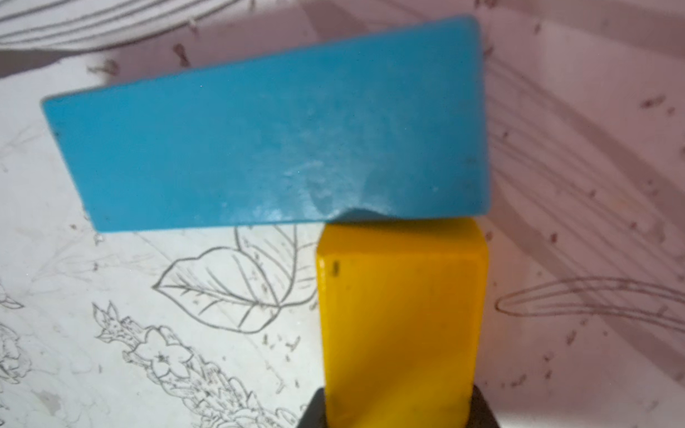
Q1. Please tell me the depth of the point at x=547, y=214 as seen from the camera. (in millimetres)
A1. The point at x=547, y=214 sits about 73 millimetres away.

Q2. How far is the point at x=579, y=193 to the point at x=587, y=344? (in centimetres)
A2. approx 3 centimetres

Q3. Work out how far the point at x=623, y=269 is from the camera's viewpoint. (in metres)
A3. I'd say 0.07 metres.

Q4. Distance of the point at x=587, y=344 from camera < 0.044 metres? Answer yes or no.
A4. no

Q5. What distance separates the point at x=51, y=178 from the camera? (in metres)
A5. Looks like 0.12 metres.

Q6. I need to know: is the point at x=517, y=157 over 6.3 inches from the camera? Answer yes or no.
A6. no

